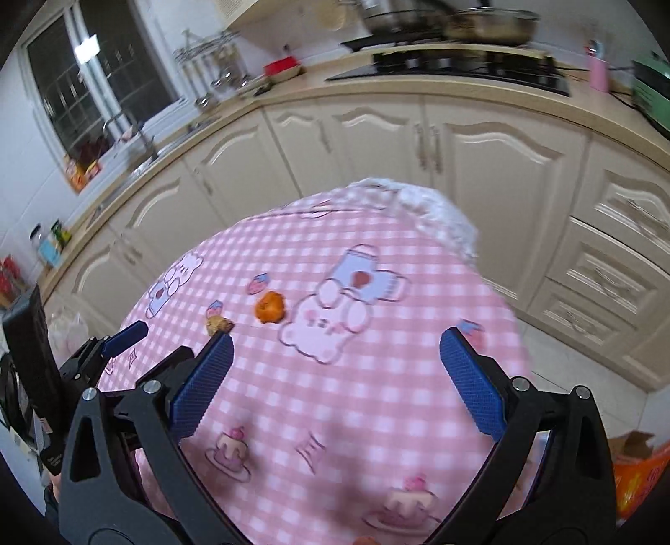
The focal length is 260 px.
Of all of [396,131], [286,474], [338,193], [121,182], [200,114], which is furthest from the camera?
[200,114]

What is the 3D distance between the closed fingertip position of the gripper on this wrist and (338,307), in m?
0.115

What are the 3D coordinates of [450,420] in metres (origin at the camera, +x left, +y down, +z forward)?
(-0.082, 0.116, 0.146)

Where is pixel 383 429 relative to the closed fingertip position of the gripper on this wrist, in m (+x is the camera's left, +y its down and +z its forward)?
(-0.033, 0.088, 0.028)

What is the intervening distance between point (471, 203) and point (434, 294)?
54.3 centimetres

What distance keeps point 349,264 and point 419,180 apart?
22.44 inches

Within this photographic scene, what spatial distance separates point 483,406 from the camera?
0.228 ft

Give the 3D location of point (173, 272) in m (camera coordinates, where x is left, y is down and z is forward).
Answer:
(0.279, 0.023, 0.378)

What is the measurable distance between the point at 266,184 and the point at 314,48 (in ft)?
3.092

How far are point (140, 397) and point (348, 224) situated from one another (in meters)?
0.286

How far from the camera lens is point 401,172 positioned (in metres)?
0.762

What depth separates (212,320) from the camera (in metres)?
0.260

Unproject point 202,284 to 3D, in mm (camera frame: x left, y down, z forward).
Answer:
(191, 36, 331)

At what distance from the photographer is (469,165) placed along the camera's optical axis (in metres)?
0.563

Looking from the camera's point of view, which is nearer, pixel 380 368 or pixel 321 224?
pixel 380 368

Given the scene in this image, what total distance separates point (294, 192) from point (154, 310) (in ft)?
3.691

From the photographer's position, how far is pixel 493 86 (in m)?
0.367

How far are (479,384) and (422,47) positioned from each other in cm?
76.5

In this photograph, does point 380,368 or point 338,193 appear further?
point 338,193

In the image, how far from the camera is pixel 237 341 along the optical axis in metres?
0.249

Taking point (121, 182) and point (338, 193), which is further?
point (121, 182)

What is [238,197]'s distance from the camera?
114.6cm

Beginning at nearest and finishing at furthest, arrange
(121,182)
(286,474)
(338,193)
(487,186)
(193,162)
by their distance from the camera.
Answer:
(286,474) → (338,193) → (487,186) → (193,162) → (121,182)

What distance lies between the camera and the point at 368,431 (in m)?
0.160

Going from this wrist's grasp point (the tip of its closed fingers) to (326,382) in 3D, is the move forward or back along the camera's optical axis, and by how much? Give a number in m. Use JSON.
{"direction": "forward", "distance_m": 0.067}

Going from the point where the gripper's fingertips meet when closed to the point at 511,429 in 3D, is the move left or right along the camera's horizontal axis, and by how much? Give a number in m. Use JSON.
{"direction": "right", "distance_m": 0.047}

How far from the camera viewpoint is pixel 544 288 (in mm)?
602
